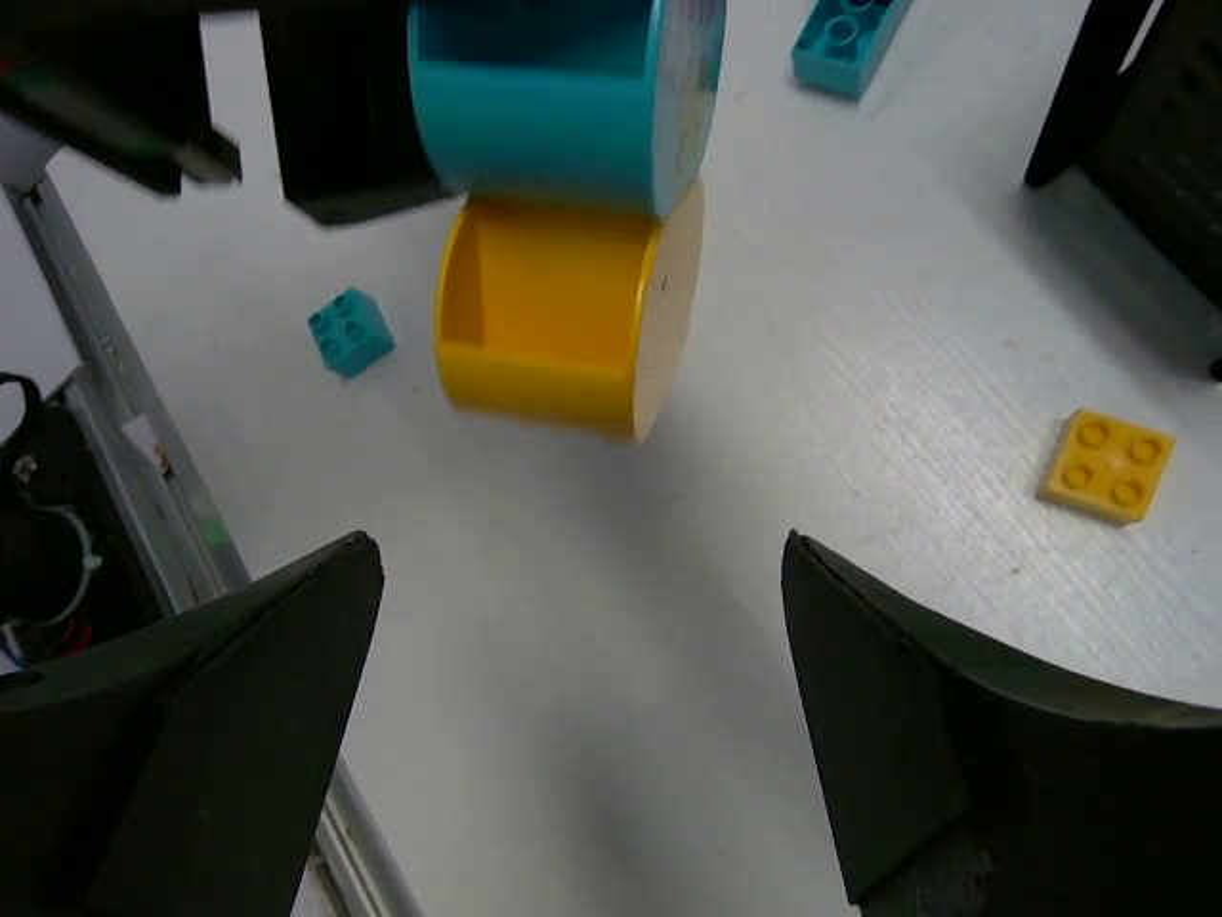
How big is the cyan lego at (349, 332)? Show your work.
True size ≈ 3.7 cm
Edge pixels: (334, 301), (368, 368)
Size in the image = √((368 − 334)² + (368 − 301)²) = 75 px
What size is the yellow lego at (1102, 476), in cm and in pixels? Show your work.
True size ≈ 3.4 cm
Edge pixels: (1091, 513), (1121, 420)
Size in the image = √((1121 − 1091)² + (513 − 420)²) = 98 px
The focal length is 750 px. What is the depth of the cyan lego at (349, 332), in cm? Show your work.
Distance from the camera = focal length × true size / size in the image = 750 × 3.7 / 75 = 37.0 cm
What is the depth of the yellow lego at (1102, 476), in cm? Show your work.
Distance from the camera = focal length × true size / size in the image = 750 × 3.4 / 98 = 26.0 cm
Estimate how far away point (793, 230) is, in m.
0.33
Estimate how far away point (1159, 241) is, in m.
0.28
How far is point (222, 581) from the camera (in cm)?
40.1
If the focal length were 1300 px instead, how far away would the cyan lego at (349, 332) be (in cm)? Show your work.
Distance from the camera = focal length × true size / size in the image = 1300 × 3.7 / 75 = 64.1 cm
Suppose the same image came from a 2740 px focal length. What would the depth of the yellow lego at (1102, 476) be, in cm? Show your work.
Distance from the camera = focal length × true size / size in the image = 2740 × 3.4 / 98 = 95.1 cm
